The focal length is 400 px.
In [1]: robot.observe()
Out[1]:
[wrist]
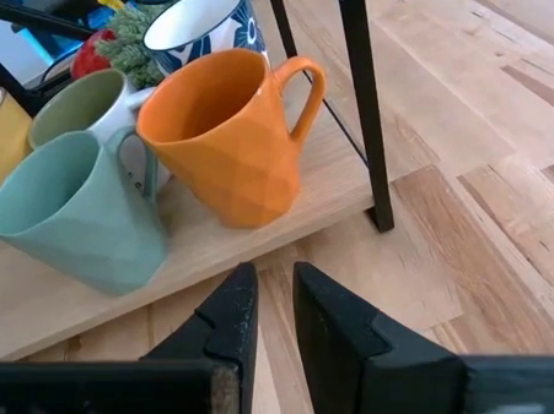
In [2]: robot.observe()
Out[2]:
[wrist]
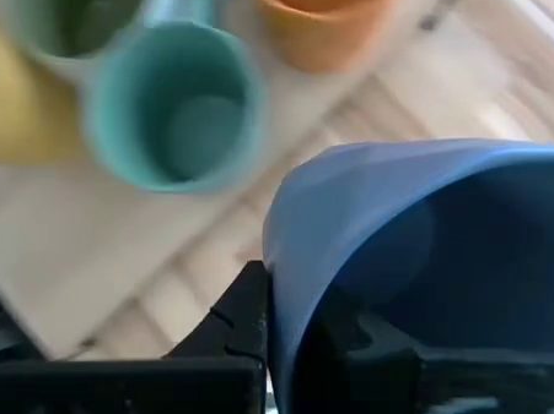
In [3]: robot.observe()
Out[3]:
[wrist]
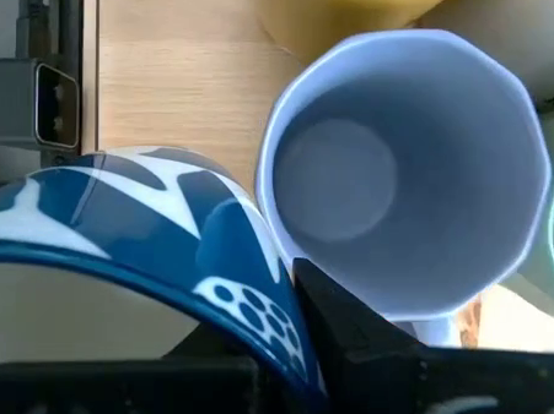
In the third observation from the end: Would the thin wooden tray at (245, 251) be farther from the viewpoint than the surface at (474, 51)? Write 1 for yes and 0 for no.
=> 0
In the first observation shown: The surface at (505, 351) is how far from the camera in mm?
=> 233
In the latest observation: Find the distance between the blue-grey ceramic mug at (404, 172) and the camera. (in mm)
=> 199
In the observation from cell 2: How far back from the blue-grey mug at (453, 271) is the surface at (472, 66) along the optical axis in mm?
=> 182
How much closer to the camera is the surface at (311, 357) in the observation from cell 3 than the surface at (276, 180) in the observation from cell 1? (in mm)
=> 187
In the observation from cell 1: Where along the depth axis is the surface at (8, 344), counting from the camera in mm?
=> 299
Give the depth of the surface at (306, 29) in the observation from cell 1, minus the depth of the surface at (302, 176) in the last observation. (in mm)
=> 317
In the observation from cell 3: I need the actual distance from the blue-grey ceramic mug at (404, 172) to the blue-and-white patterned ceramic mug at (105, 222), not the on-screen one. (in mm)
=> 164
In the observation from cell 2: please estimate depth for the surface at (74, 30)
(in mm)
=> 283
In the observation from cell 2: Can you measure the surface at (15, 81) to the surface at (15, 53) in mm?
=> 19
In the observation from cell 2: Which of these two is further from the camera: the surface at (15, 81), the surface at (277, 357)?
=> surface at (15, 81)
